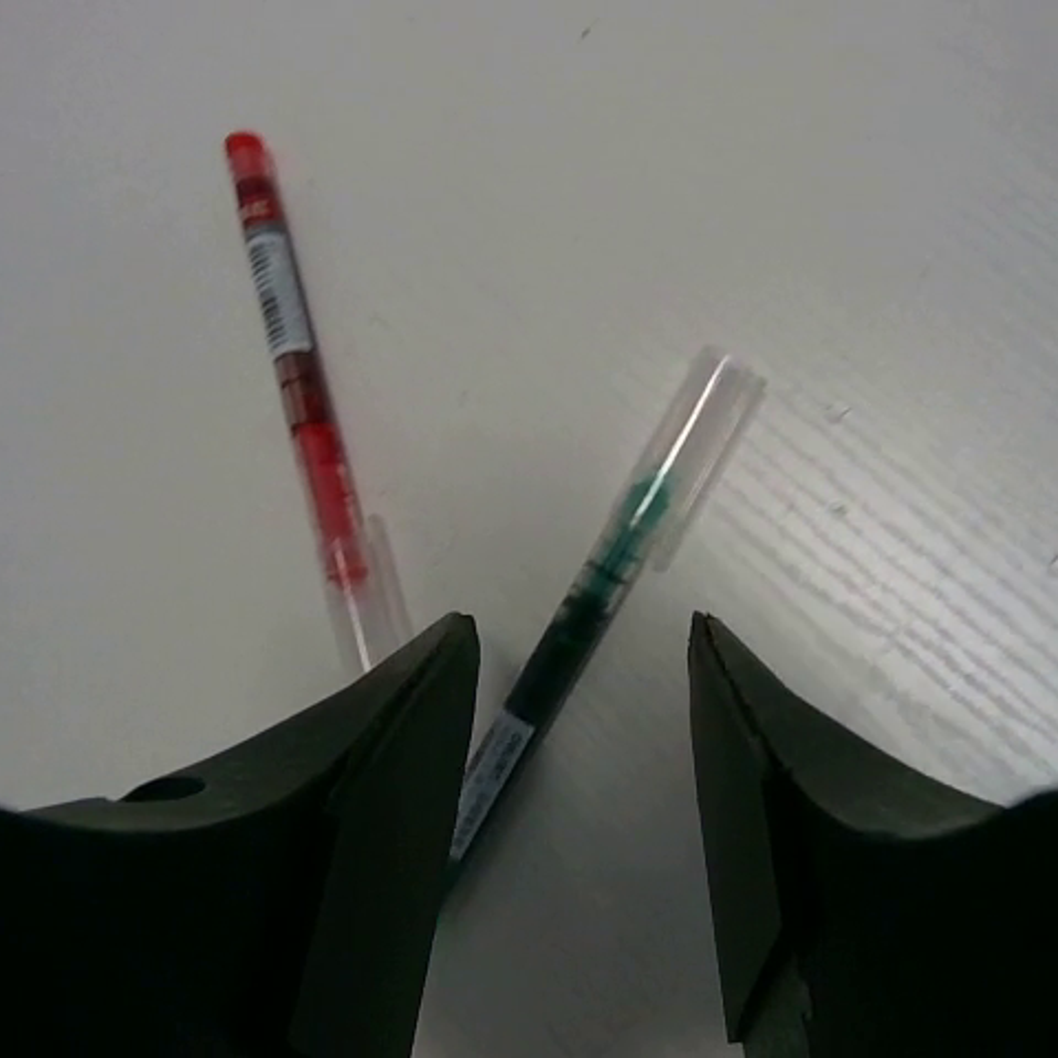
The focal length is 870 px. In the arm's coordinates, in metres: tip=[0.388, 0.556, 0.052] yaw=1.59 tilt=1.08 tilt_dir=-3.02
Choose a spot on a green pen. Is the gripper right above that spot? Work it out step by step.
Green pen: pixel (677, 468)
Going straight down, the gripper lands at: (611, 648)
Gap right in the picture ≈ 0.014 m
Gap up in the picture ≈ 0.036 m
Picture right, in the arm's axes = (cos(yaw), sin(yaw)) = (cos(1.59), sin(1.59)) = (-0.019, 1.000)
Picture up, in the arm's axes = (-sin(yaw), cos(yaw)) = (-1.000, -0.019)
Move = gap right × picture right + gap up × picture up = 0.014 × (-0.019, 1.000) + 0.036 × (-1.000, -0.019) = (-0.036, 0.013) m
Goal = tip + move = (0.388, 0.556) + (-0.036, 0.013) = (0.352, 0.569) m
Distance to move = √((-0.036)² + 0.013²) = 0.038 m
Lined up (within 0.02 m)? 0.038 ≥ 0.02, so no
